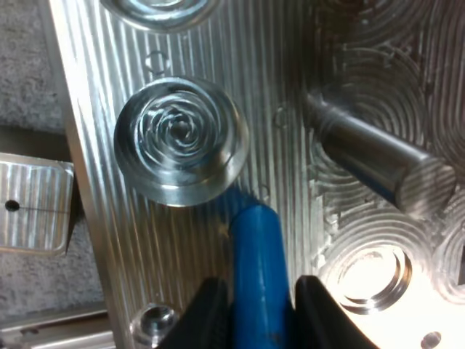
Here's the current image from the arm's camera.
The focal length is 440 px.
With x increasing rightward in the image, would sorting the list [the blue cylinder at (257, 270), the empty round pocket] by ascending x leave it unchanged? no
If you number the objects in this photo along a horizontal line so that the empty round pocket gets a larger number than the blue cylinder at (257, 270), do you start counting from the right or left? right
